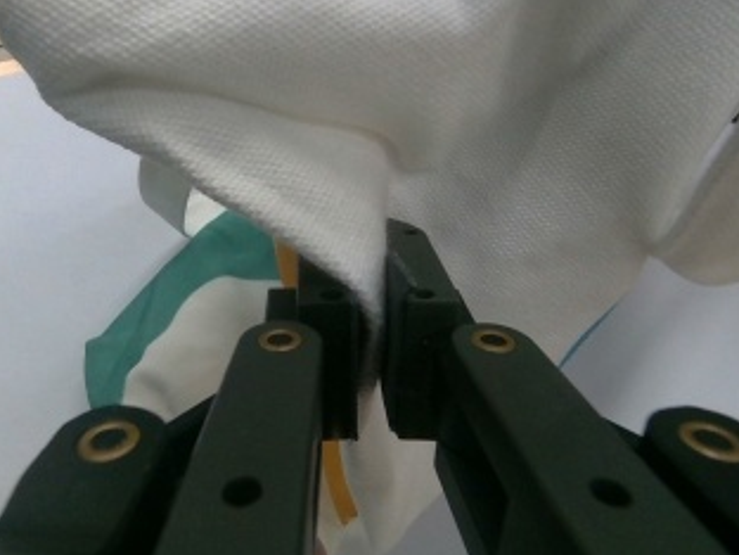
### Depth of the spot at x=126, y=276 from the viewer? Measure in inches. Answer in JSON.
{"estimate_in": 10.2}

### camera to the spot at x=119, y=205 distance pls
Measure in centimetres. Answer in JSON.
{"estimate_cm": 29.3}

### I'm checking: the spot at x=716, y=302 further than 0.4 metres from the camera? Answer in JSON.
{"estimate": false}

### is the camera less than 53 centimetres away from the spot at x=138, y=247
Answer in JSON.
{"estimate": true}

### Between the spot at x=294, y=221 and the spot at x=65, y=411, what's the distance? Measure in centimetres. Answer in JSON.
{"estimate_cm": 17.7}

